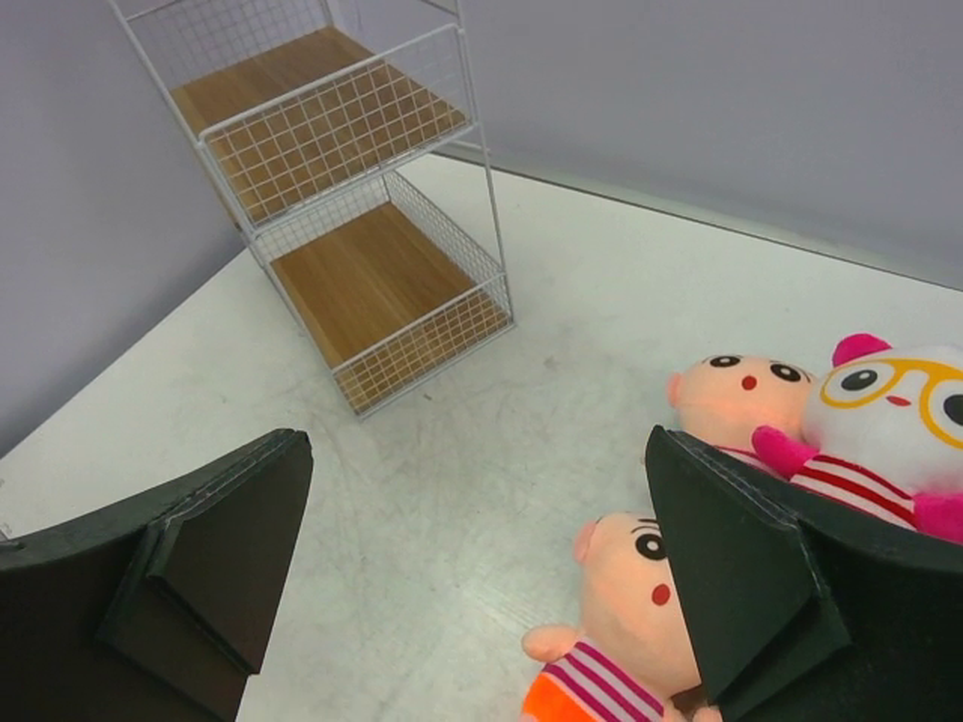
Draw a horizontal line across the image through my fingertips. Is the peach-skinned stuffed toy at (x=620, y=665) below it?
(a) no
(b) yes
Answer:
(b) yes
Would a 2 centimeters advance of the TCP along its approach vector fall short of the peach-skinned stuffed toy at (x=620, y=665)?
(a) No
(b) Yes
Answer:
(a) No
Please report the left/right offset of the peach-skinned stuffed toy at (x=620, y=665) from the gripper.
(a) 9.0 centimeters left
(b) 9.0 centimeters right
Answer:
(b) 9.0 centimeters right
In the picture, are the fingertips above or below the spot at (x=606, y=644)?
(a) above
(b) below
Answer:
(a) above
